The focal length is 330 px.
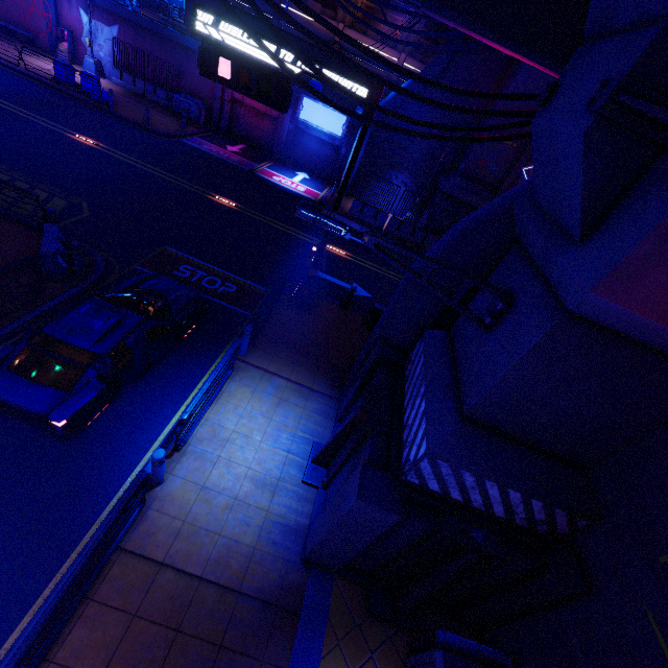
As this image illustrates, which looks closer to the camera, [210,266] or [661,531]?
[661,531]

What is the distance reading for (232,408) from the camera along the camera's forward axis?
27.4 ft

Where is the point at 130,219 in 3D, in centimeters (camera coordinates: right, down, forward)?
(-800, -450, 1316)

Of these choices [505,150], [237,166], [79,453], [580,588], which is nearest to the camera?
[580,588]

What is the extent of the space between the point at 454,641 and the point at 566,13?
10.1 metres

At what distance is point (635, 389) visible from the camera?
392 cm

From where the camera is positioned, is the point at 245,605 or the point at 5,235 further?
the point at 5,235

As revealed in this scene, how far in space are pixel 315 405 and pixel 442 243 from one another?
5.32 m

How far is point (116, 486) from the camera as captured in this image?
6.45m

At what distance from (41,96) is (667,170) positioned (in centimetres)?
2804

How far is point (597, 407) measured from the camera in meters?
4.17

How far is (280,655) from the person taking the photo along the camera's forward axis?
5367 millimetres

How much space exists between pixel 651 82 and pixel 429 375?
167 inches

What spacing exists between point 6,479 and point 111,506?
1821mm

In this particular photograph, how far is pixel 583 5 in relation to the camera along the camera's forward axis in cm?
522

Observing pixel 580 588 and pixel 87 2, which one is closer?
pixel 580 588

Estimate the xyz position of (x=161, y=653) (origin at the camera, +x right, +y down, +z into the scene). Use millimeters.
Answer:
(-2554, 4729, 4938)

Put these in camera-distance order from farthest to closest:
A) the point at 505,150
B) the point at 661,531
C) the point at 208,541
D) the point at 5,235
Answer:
the point at 505,150, the point at 5,235, the point at 208,541, the point at 661,531

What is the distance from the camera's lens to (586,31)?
11.8ft

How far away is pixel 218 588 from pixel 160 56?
3215 centimetres

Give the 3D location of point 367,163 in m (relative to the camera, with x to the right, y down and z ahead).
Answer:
(2.40, -12.06, 23.61)

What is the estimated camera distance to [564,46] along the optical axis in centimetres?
552

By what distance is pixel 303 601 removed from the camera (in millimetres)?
5980
